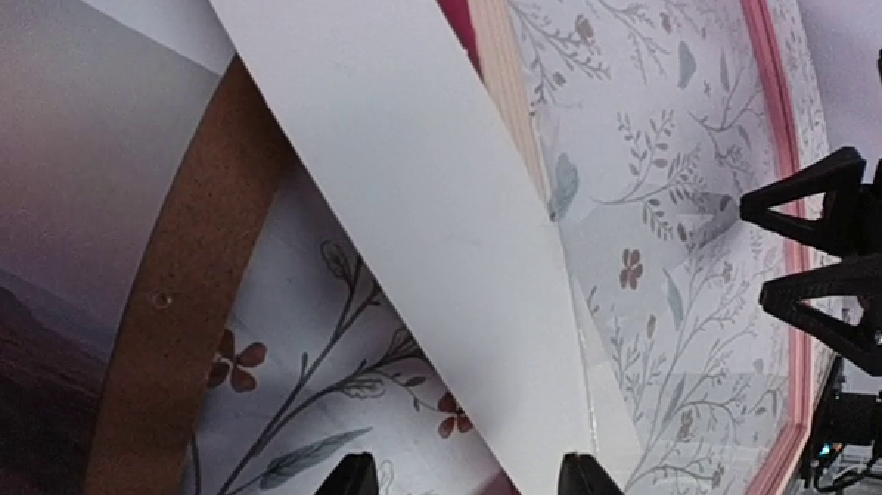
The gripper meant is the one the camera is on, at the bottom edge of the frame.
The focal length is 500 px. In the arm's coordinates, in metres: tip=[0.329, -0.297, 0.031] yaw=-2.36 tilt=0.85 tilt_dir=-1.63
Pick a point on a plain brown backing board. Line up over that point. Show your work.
Plain brown backing board: pixel (238, 159)
Going straight down, the gripper lands at: (392, 439)
Offset right in the image ≈ -0.038 m
Offset up in the image ≈ 0.065 m
Image right, in the arm's axes = (cos(yaw), sin(yaw)) = (cos(-2.36), sin(-2.36)) = (-0.710, -0.704)
Image up, in the arm's axes = (-sin(yaw), cos(yaw)) = (0.704, -0.710)
Move = offset right · image right + offset up · image up = -0.038 · (-0.710, -0.704) + 0.065 · (0.704, -0.710) = (0.073, -0.019) m
Target = tip + move = (0.329, -0.297) + (0.073, -0.019) = (0.402, -0.316) m
Length of the move = √(0.073² + (-0.019)²) = 0.075 m
Lined up before moving (within 0.02 m)? 0.075 ≥ 0.02, so no
